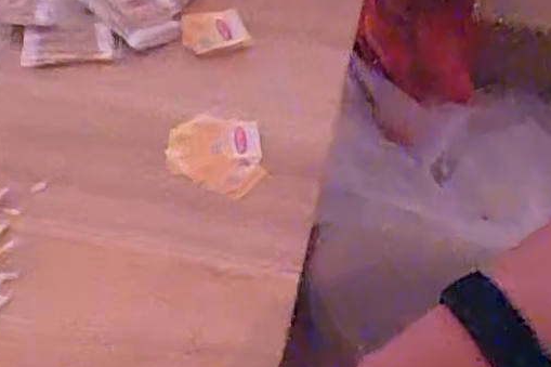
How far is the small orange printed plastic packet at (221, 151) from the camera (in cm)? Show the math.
Opposite edges: (164, 156), (262, 156)
Real size ≈ 7.4 cm
Apparent size = 262 - 164 = 98 px
Focal length ≈ 770 px
Depth = focal length · real size / apparent size = 770 · 7.4 / 98 = 58.1 cm
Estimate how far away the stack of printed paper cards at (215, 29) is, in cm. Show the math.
Opposite edges: (180, 40), (250, 33)
Real size ≈ 5.9 cm
Apparent size = √((250 - 180)² + (40 - 33)²) = 70 px
Depth = focal length · real size / apparent size = 770 · 5.9 / 70 = 64.9 cm
